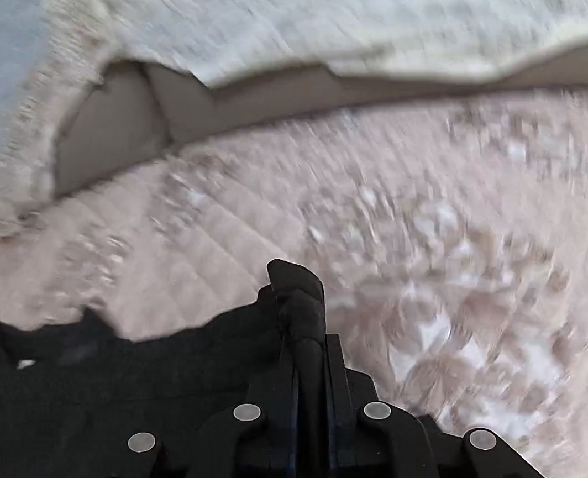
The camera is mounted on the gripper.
<question>Give a pixel on the pink floral seat cover, and its distance along the optical axis in centimeters.</question>
<answer><531, 276>, 18 centimeters</answer>
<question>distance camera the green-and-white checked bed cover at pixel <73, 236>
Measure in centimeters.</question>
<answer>I don't see a green-and-white checked bed cover.</answer>
